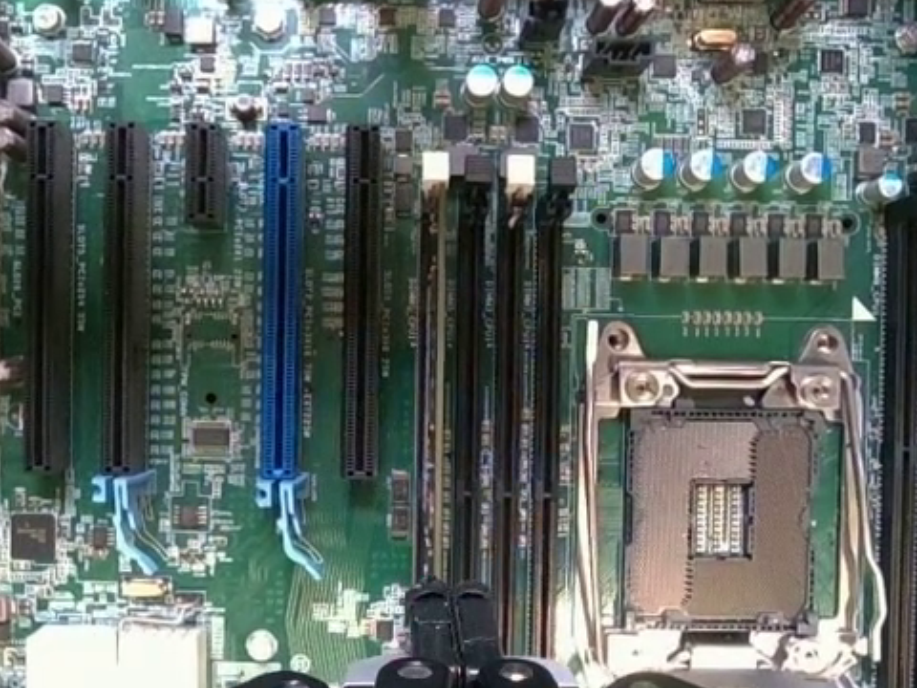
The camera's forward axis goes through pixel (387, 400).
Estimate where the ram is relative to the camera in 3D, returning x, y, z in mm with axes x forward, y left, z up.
(196, -13, 7)
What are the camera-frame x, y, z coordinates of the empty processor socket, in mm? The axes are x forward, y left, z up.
(198, -88, -29)
